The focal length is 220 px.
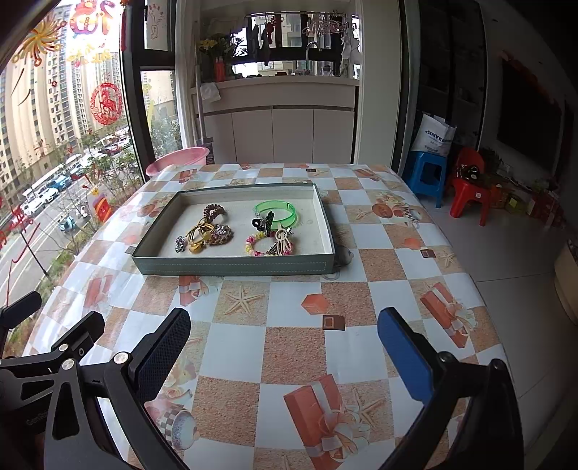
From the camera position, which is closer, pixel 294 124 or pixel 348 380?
pixel 348 380

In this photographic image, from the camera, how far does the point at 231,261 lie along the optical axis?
27.3cm

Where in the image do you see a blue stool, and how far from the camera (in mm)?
[428, 173], 1427 mm

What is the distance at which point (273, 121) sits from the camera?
138.4 cm

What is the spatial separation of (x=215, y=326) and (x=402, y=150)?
160.1 centimetres

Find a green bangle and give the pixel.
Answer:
[276, 212]

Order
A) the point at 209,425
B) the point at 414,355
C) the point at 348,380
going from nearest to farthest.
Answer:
the point at 414,355 → the point at 209,425 → the point at 348,380

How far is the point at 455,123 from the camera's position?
1252 millimetres

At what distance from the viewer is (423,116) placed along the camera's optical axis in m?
1.150

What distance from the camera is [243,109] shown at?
132.2 centimetres

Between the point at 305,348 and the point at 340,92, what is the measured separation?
155.1 centimetres

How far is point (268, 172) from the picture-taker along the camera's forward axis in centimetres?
56.2

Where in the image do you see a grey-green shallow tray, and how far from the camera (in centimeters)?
(235, 266), 28.0 centimeters

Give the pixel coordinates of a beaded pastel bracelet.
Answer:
(258, 246)

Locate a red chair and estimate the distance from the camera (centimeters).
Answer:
(467,191), 124.2 centimeters

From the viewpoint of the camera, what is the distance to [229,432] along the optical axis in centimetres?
14.4

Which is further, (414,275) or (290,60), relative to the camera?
(290,60)

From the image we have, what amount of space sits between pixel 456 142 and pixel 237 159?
1.879 metres

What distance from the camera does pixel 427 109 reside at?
1251 millimetres

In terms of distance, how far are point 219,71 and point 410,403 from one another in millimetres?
1856

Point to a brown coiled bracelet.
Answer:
(213, 212)

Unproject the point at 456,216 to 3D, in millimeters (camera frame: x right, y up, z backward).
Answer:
(1415, 248, -1401)

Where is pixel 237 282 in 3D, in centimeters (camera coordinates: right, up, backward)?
(-6.0, -4.6, -28.7)
